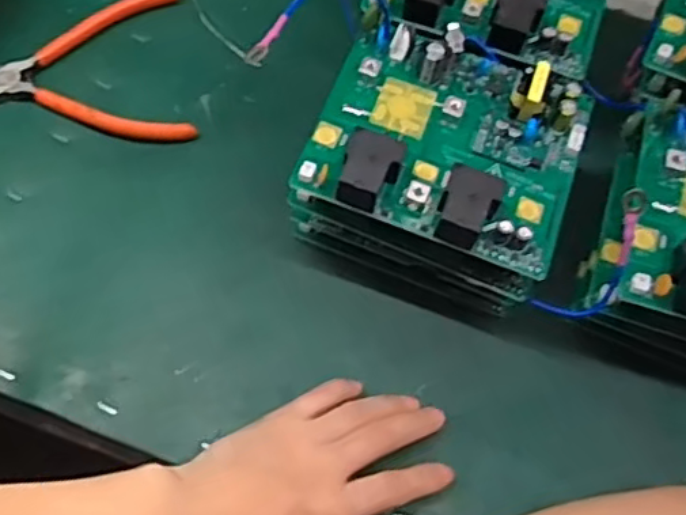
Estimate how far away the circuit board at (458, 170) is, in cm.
38.1
